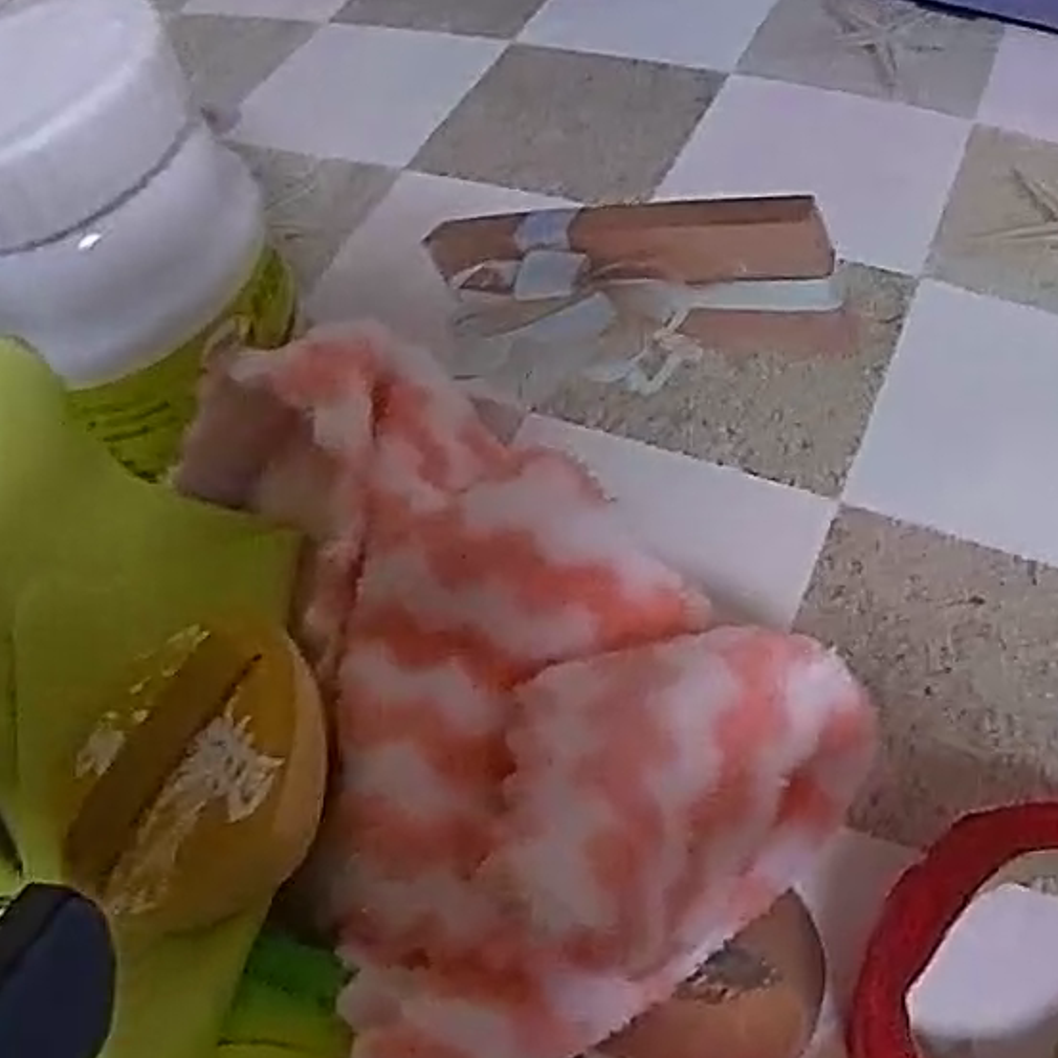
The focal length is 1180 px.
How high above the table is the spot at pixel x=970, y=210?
Its height is 0.0 inches.

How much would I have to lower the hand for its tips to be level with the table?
I'd estimate 2.3 inches.

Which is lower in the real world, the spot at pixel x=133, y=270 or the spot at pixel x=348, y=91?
The spot at pixel x=348, y=91 is lower.

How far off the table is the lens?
It's 7.3 inches up.

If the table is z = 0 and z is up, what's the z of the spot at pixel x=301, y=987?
It's 0.9 inches up.

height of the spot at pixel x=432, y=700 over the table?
It's 1.1 inches up.

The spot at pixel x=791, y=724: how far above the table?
It's 1.3 inches up.

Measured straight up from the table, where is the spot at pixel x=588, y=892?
It's 1.7 inches up.

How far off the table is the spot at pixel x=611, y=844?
It's 1.8 inches up.

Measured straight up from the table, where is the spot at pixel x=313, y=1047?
Its height is 0.9 inches.

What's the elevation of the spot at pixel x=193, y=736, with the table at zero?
It's 1.7 inches up.

